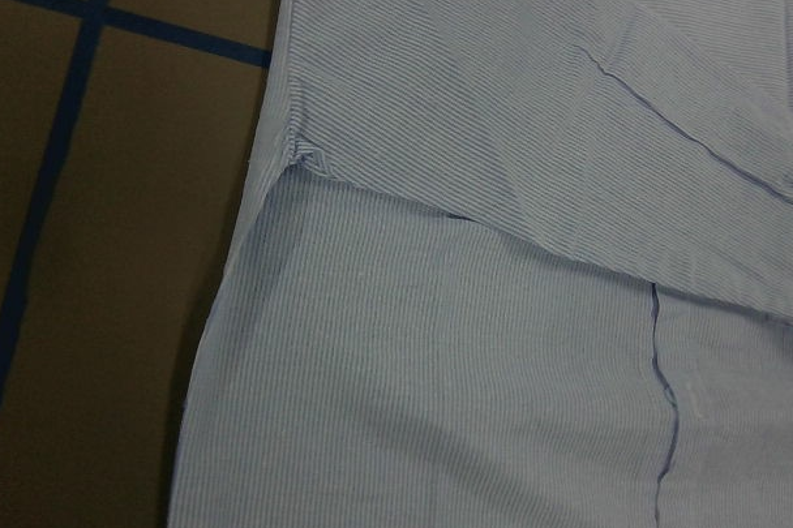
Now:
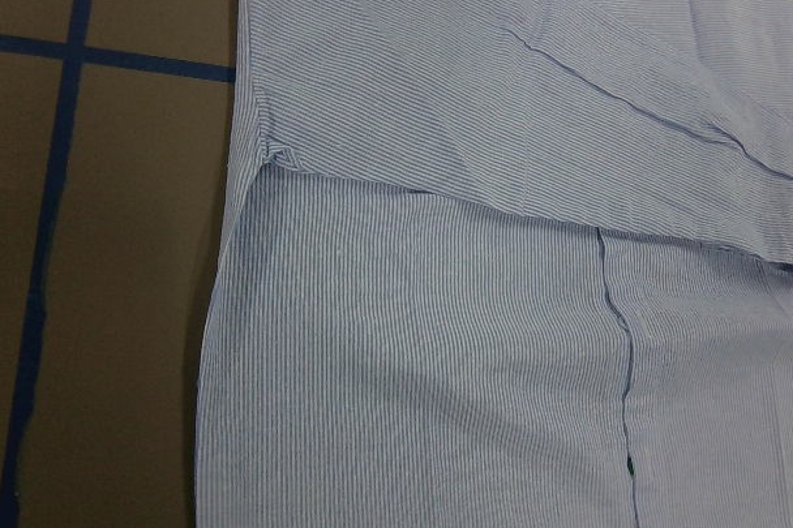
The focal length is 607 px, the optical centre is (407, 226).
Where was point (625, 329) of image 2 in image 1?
[672, 402]
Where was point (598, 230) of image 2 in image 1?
[654, 286]
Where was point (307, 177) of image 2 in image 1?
[336, 186]
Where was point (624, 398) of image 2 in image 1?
[660, 479]
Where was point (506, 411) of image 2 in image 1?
[526, 478]
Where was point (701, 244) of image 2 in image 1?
[767, 316]
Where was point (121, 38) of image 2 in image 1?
[153, 4]
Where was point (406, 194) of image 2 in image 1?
[444, 219]
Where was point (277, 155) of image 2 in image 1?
[305, 157]
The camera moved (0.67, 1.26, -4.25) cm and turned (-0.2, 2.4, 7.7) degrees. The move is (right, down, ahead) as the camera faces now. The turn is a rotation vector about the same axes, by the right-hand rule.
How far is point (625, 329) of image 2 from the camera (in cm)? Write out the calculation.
In image 1: (672, 402)
Lens distortion: small
With the camera's turn undone = (672, 402) rotated by (0.2, -2.4, -7.7) degrees = (663, 362)
Shift in x = 663 - 625 = 38 px
Pixels from centre = 663 - 407 = 256 px
Depth = (focal length * move right - pixels from centre * move ahead) / shift = (607 * 0.67 - 256 * (-4.25)) / 38 = (406.69 - (-1088)) / 38 = 1494.69 / 38 = 39.3 cm
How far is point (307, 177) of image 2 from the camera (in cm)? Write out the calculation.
In image 1: (336, 186)
Lens distortion: small
With the camera's turn undone = (336, 186) rotated by (0.2, -2.4, -7.7) degrees = (305, 195)
Shift in y = 195 - 177 = 18 px
Pixels from centre = 195 - 226 = -31 px
Depth = (focal length * move down - pixels from centre * move ahead) / shift = (607 * 1.26 - (-31) * (-4.25)) / 18 = (764.82 - 131.75) / 18 = 633.07 / 18 = 35.2 cm
